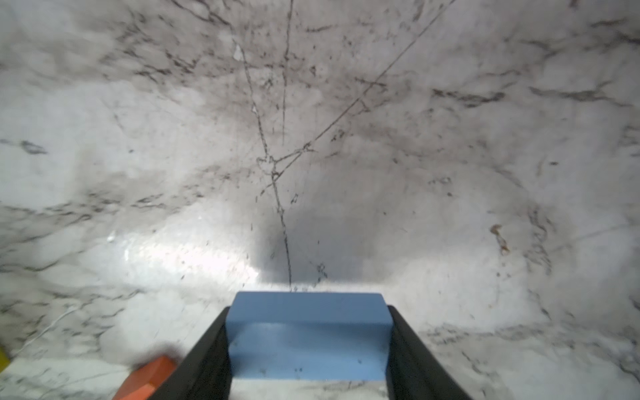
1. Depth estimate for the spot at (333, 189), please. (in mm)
102 millimetres
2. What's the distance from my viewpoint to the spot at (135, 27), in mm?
82 millimetres
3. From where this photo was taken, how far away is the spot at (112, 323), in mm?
121 millimetres
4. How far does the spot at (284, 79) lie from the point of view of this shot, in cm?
8.8 centimetres
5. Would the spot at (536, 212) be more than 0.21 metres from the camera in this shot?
no
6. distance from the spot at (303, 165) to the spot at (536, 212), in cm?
11.5 centimetres
